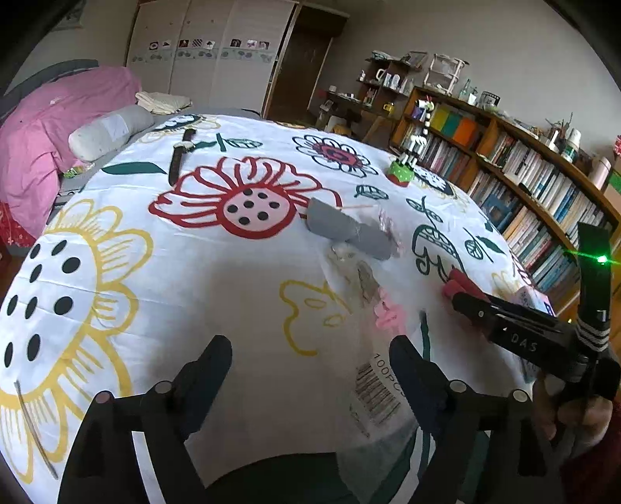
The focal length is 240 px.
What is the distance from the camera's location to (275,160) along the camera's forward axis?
296 millimetres

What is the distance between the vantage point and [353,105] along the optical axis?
159.8cm

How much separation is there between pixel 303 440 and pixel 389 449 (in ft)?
0.181

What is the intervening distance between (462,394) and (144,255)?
0.207 metres

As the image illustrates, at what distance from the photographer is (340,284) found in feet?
0.618

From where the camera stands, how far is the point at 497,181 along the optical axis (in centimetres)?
85.7

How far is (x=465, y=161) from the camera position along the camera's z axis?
1039 millimetres

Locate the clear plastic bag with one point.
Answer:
[379,392]

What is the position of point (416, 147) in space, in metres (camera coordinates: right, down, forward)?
(0.176, -0.212, 0.336)

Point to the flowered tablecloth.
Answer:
(194,279)

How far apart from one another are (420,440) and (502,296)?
0.261m

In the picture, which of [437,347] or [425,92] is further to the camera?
[425,92]

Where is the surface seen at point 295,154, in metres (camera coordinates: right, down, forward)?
(-0.025, -0.177, 0.327)

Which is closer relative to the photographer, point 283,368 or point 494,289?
point 283,368

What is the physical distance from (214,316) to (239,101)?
3.558 m

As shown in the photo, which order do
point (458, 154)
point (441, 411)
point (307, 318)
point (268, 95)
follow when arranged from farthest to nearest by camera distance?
point (268, 95), point (458, 154), point (307, 318), point (441, 411)

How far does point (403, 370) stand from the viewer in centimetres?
9.0

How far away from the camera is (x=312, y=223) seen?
210 millimetres

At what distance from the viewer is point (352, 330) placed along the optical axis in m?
0.163
